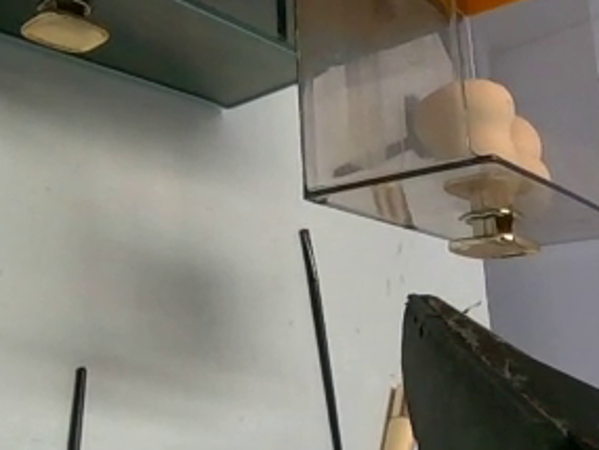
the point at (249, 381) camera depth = 0.483 meters
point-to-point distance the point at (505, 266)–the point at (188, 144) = 0.479 meters
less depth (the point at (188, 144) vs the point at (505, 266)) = The point at (188, 144)
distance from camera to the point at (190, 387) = 0.440 meters
